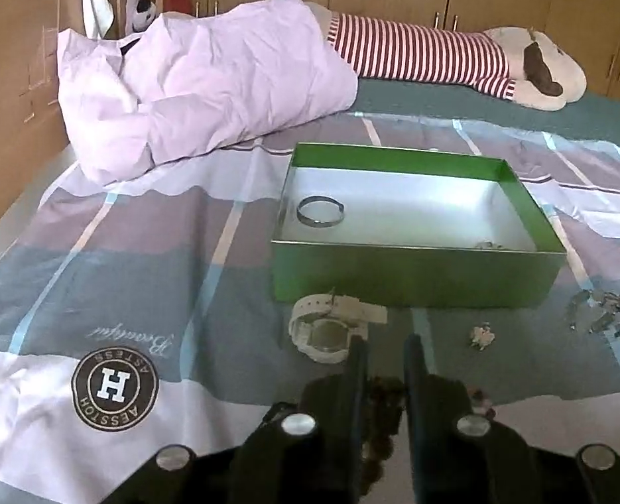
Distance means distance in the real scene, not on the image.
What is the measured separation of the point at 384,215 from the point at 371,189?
0.141 feet

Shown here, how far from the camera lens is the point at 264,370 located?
319mm

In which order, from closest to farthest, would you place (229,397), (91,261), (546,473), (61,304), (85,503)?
(546,473), (85,503), (229,397), (61,304), (91,261)

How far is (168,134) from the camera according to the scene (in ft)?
1.78

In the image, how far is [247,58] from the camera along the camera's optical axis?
0.63 metres

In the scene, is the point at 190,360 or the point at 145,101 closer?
the point at 190,360

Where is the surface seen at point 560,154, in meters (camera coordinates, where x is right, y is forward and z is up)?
(0.488, 0.678, 0.196)

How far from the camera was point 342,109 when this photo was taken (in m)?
0.75

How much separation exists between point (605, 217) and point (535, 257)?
31.2 cm

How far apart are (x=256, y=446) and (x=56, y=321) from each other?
0.37 m

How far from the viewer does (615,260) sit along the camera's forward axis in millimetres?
405

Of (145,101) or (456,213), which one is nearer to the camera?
(456,213)

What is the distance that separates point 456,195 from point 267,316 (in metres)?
0.30

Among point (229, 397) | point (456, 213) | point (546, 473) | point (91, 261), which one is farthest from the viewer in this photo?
point (456, 213)

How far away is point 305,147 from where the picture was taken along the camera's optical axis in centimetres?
48.9

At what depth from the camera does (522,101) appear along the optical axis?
3.002 ft

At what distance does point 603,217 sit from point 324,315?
1.612ft

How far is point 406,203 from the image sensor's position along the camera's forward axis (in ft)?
1.69

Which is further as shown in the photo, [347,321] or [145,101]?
[145,101]

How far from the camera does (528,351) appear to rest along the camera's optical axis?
327 mm

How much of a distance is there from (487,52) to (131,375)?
3.653ft

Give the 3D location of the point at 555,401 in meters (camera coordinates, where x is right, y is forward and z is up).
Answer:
(0.201, 0.282, -0.130)

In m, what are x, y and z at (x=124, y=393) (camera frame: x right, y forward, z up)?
(-0.153, 0.292, -0.112)
